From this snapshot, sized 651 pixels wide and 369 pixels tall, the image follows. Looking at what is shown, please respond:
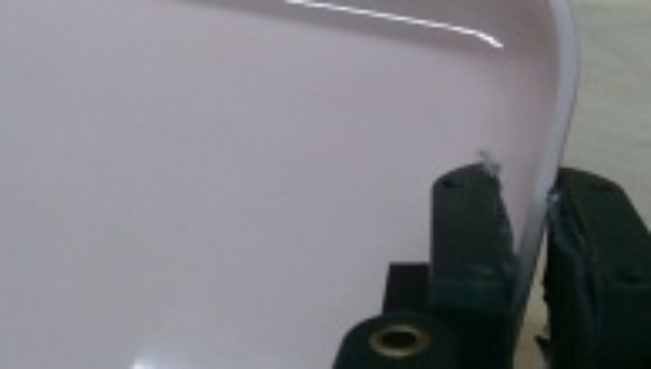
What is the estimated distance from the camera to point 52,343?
0.208m

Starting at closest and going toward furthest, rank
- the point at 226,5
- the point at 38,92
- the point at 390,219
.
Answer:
1. the point at 390,219
2. the point at 226,5
3. the point at 38,92

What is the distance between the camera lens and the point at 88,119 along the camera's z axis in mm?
217

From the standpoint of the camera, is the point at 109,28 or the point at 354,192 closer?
the point at 354,192

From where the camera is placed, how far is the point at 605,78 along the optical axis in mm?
219

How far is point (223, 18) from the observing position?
0.204 metres

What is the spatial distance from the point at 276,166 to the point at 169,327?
0.049 m

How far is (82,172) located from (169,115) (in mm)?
30

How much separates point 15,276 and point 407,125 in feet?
0.384

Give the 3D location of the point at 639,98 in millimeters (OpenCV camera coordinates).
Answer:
(97, -27, 213)

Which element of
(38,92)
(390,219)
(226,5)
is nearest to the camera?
(390,219)

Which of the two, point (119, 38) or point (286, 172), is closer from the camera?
point (286, 172)

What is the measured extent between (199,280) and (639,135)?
0.440 feet

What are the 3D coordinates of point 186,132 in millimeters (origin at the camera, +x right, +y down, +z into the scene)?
(-36, -14, 204)

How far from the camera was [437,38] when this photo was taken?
176mm

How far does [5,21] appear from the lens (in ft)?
0.770

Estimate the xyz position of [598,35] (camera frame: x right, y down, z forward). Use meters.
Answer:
(0.088, -0.048, 0.222)

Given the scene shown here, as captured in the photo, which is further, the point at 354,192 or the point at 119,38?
the point at 119,38

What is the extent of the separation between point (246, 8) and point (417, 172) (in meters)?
0.066

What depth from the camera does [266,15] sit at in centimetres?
19.8

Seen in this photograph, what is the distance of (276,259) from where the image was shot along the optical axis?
0.617 feet

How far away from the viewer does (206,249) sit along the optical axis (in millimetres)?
196

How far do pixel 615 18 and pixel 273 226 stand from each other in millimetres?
127
